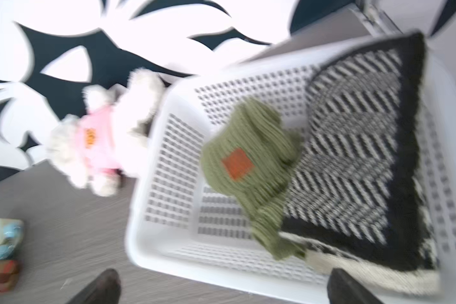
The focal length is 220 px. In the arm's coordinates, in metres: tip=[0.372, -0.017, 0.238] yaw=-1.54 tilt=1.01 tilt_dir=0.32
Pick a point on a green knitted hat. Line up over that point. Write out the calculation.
Green knitted hat: at (244, 157)
Going straight down, the gripper lands at: (289, 277)
Offset right in the picture ≈ -0.051 m
Offset up in the picture ≈ 0.134 m
Picture right, in the arm's axes = (cos(yaw), sin(yaw)) = (cos(-1.54), sin(-1.54)) = (0.031, -1.000)
Picture up, in the arm's axes = (-sin(yaw), cos(yaw)) = (1.000, 0.031)
Move = offset right × picture right + offset up × picture up = -0.051 × (0.031, -1.000) + 0.134 × (1.000, 0.031) = (0.132, 0.055) m
Target = tip + move = (0.372, -0.017) + (0.132, 0.055) = (0.504, 0.038) m
Length of the move = √(0.132² + 0.055²) = 0.143 m
Lined up before moving (within 0.02 m)? 0.143 ≥ 0.02, so no
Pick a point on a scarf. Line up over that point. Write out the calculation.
Scarf: at (358, 161)
Going straight down, the gripper lands at: (289, 277)
Offset right in the picture ≈ 0.077 m
Offset up in the picture ≈ 0.094 m
Picture right, in the arm's axes = (cos(yaw), sin(yaw)) = (cos(-1.54), sin(-1.54)) = (0.031, -1.000)
Picture up, in the arm's axes = (-sin(yaw), cos(yaw)) = (1.000, 0.031)
Move = offset right × picture right + offset up × picture up = 0.077 × (0.031, -1.000) + 0.094 × (1.000, 0.031) = (0.096, -0.074) m
Target = tip + move = (0.372, -0.017) + (0.096, -0.074) = (0.468, -0.091) m
Length of the move = √(0.096² + (-0.074)²) = 0.121 m
Lined up before moving (within 0.02 m)? 0.121 ≥ 0.02, so no
